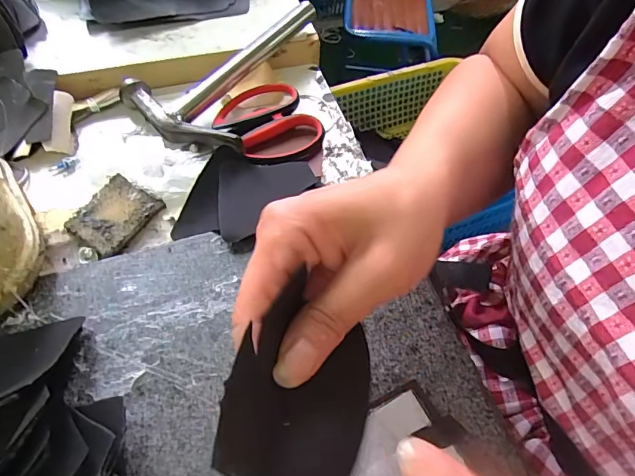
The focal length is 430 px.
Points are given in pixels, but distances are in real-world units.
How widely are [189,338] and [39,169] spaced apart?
23.1 cm

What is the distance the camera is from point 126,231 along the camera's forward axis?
340mm

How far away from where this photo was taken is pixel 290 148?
1.308 ft

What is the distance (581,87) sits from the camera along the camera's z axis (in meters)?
0.20

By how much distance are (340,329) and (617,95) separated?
0.508 feet

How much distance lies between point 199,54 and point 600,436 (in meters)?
0.46

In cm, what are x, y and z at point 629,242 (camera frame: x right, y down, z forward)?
(12.9, 0.2, 17.7)

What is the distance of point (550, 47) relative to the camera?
0.24 m

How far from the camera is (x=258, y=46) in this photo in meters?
0.44

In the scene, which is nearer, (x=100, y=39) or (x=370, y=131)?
(x=100, y=39)

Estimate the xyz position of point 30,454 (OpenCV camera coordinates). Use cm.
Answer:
(-13.1, 9.9, 19.5)

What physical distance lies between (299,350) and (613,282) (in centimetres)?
13.5

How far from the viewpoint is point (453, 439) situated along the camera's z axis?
23.3 cm

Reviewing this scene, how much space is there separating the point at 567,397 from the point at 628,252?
9.4 centimetres

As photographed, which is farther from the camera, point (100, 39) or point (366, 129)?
point (366, 129)

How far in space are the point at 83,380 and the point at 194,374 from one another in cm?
6.7

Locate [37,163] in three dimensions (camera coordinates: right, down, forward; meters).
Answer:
(-0.251, -0.067, 0.384)

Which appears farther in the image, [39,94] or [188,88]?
[188,88]

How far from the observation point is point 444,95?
31.5 centimetres

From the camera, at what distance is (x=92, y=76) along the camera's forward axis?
43.1 centimetres

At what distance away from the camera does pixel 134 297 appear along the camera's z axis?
295mm

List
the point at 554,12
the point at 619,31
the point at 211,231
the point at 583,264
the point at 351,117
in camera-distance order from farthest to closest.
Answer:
the point at 351,117 > the point at 211,231 > the point at 554,12 > the point at 583,264 > the point at 619,31

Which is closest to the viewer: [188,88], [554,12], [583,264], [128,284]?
[583,264]
